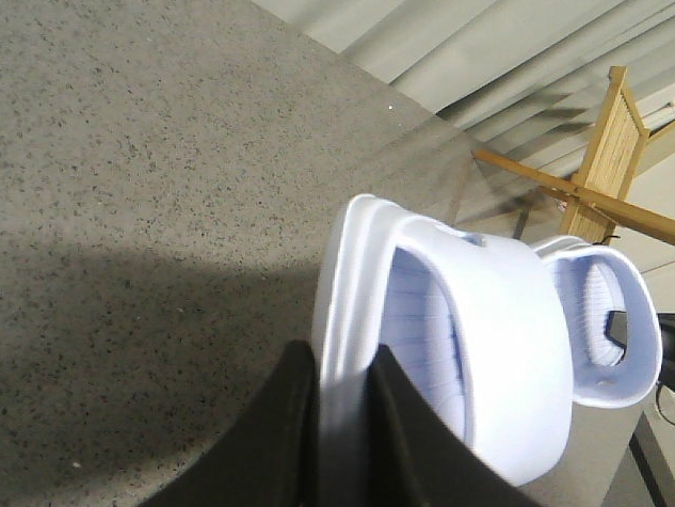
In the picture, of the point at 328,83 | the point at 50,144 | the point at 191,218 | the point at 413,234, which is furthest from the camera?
the point at 328,83

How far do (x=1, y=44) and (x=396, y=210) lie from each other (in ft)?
0.800

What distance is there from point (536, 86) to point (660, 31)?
19.9cm

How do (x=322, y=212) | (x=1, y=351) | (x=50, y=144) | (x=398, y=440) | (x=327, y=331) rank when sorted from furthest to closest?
(x=322, y=212), (x=50, y=144), (x=1, y=351), (x=327, y=331), (x=398, y=440)

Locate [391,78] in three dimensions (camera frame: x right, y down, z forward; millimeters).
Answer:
(77, -246, 733)

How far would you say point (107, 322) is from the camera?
0.262 meters

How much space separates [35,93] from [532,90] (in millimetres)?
833

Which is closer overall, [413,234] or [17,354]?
[413,234]

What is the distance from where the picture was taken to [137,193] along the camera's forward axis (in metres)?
0.308

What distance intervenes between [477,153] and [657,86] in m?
0.386

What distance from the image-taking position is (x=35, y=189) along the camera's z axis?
0.259 m

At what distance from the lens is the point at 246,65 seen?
1.519ft

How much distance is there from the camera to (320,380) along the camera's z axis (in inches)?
3.94

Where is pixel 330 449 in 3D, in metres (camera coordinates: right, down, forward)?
(-0.001, 0.035, 0.096)

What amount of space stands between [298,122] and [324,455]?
435mm

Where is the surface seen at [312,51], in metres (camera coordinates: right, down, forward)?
(-0.028, -0.228, 0.587)

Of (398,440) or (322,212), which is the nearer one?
(398,440)

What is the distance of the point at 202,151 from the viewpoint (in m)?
0.368

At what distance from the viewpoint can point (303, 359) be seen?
10.2 centimetres

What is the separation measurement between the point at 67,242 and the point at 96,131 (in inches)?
2.97

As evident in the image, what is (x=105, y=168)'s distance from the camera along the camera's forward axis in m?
0.296

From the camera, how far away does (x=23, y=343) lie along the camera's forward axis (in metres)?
0.228
